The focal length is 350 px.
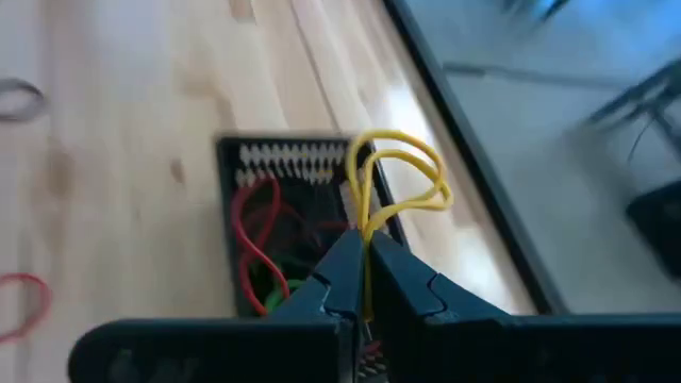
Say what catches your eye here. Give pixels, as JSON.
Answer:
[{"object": "yellow rubber band", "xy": [396, 183]}]

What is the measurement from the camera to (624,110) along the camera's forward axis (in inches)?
99.17

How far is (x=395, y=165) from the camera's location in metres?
0.330

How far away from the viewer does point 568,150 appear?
213.1 centimetres

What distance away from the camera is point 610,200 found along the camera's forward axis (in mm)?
2038

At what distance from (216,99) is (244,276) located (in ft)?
0.541

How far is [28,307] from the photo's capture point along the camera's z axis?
179 millimetres

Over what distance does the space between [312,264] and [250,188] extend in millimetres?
68

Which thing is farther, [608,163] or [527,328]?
[608,163]

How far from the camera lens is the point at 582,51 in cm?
295.0

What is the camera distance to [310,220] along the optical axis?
256mm

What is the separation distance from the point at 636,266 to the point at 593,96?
1.416m

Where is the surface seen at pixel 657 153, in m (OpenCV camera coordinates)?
(2.291, -0.253, 2.479)

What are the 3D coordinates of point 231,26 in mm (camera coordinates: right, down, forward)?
(-103, -156, 330)

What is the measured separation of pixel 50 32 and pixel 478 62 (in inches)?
92.90

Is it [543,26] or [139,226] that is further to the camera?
[543,26]

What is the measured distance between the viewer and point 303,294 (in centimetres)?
6.5

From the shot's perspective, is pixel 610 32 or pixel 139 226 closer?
pixel 139 226
